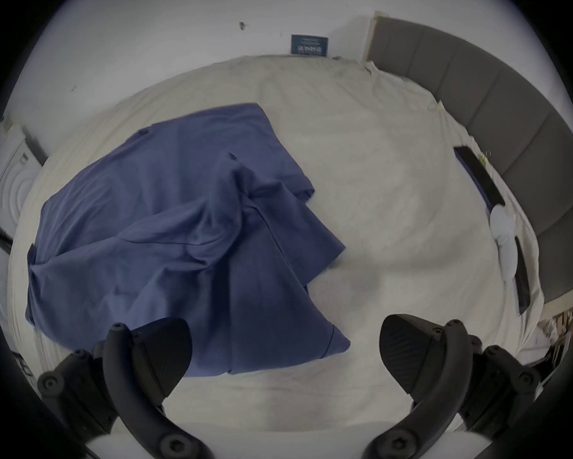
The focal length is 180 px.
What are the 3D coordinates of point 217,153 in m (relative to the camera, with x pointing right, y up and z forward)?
(-0.078, 0.086, 0.183)

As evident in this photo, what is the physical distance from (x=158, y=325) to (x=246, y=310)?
0.219 feet

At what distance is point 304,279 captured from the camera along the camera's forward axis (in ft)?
0.465

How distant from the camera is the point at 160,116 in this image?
270 millimetres

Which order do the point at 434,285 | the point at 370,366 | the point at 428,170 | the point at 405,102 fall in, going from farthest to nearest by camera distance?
the point at 405,102, the point at 428,170, the point at 434,285, the point at 370,366

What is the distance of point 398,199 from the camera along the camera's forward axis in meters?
0.182

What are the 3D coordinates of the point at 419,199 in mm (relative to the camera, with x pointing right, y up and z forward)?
(165, 37, 183)

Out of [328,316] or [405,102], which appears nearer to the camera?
[328,316]

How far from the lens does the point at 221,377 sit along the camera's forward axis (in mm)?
108

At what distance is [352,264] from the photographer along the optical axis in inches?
5.91

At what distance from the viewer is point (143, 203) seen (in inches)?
6.14

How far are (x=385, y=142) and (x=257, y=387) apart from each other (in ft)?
1.092

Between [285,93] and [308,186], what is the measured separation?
0.252 m

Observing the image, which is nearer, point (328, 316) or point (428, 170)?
point (328, 316)

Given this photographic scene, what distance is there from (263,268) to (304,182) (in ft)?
0.321

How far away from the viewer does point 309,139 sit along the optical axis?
0.220 metres

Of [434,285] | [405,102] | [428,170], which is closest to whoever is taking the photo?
[434,285]

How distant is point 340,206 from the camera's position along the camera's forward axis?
17.5 cm

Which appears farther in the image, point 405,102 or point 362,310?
point 405,102

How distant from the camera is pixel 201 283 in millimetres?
125

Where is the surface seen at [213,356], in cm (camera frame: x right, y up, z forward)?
(-5.4, -9.2, 10.3)

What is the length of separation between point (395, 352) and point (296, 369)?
0.084 meters

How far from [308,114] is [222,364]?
0.330 metres
